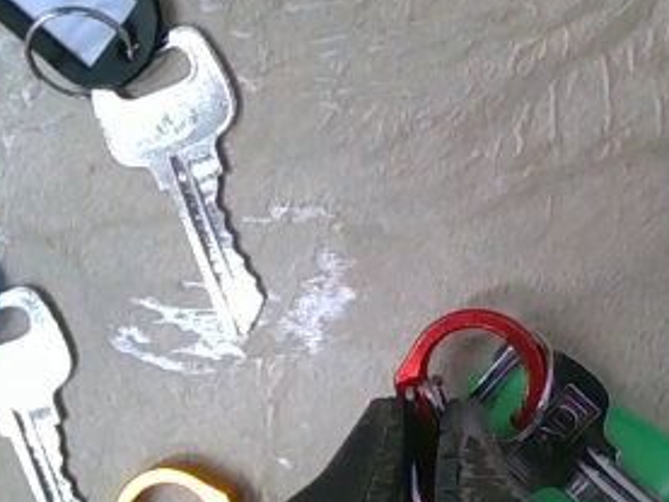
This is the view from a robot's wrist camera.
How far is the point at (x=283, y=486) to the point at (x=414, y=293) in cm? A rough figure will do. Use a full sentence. distance from the point at (x=283, y=486) to the point at (x=414, y=293) is roughly 4 cm
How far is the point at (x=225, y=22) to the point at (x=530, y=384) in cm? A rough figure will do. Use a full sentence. distance from the point at (x=225, y=22) to the point at (x=530, y=384) is roughly 8 cm
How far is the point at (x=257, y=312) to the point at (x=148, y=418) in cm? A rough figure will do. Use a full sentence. distance from the point at (x=257, y=312) to the point at (x=148, y=418) is roughly 3 cm
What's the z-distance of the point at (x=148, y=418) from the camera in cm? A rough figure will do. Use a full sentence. Along the camera's viewing axis, the point at (x=148, y=418) is 18 cm out.
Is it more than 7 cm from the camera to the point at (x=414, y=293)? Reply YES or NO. YES
